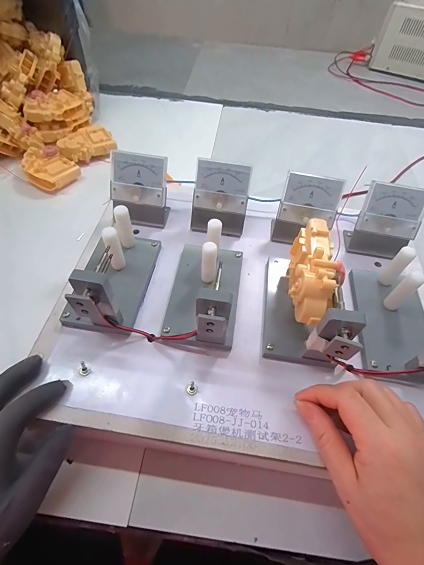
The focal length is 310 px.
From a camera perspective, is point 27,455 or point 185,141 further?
point 185,141

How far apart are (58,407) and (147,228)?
21.4 cm

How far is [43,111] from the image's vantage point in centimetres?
53.0

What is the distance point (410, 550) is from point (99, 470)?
25.0 centimetres

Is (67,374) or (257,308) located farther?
(257,308)

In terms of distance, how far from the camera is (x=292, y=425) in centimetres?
25.7

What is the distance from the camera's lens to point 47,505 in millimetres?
271

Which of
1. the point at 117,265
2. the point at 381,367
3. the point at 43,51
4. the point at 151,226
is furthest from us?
the point at 43,51

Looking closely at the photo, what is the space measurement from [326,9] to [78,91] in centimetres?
190.2

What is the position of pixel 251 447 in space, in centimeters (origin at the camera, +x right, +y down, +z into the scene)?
(3.2, 13.3, 24.6)

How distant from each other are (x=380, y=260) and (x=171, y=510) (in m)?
0.34

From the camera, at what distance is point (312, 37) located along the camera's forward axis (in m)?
1.83

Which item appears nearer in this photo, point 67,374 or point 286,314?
point 67,374

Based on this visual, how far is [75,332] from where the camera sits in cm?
29.2

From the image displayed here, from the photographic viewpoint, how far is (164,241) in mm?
366

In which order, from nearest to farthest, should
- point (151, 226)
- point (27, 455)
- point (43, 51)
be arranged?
point (27, 455)
point (151, 226)
point (43, 51)

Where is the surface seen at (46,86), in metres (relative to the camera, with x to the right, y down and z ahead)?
(-0.302, -0.358, 0.559)

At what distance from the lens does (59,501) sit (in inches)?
10.77

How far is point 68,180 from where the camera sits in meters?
0.51

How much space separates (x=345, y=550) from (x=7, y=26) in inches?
34.95

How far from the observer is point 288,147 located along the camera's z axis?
0.62 m

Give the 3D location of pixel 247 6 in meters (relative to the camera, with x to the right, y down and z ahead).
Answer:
(0.207, -1.609, 1.781)

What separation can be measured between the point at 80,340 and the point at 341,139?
0.64 metres
